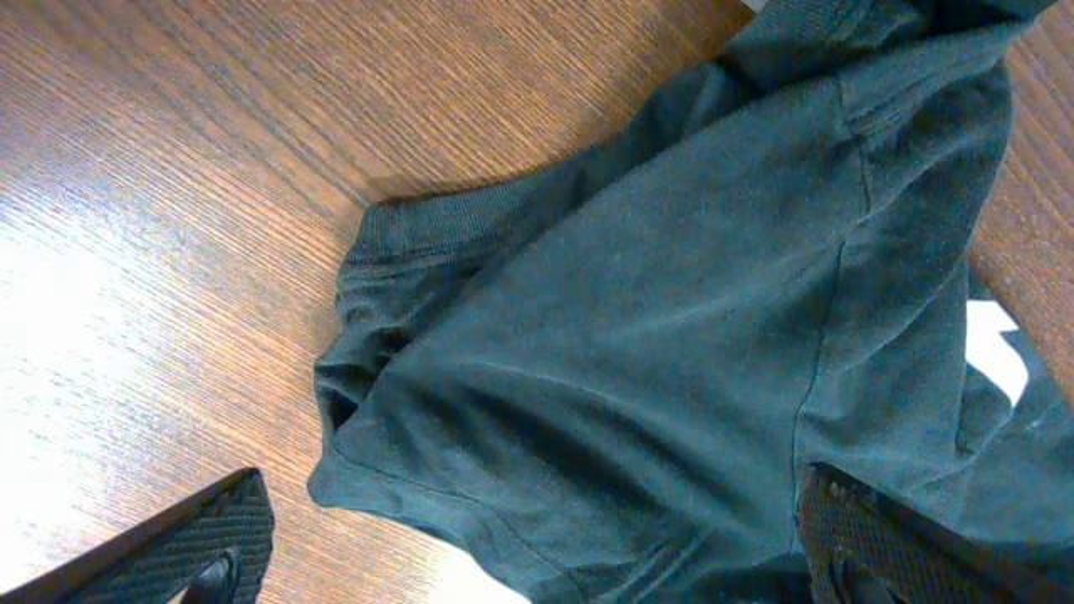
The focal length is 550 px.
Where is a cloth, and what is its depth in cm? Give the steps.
Position in the image: (655, 324)
Edges: (338, 304), (967, 298)
Span in the image = √((967 - 338)² + (304 - 298)²) = 629 px
Physical span ≈ 24.8 cm
Distance = focal length × physical span / span in the image = 550 × 24.8 / 629 = 21.7 cm
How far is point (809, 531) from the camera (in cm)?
9.2
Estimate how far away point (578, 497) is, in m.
0.227
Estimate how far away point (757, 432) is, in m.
0.230
